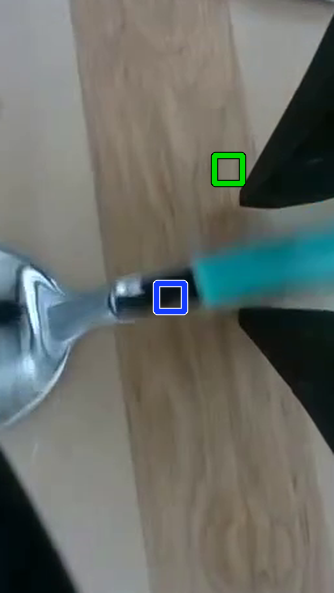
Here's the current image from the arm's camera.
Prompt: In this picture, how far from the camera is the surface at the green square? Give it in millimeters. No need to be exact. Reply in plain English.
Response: Maybe 114 millimetres.

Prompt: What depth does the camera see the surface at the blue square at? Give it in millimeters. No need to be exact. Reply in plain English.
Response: I'd say 99 millimetres.

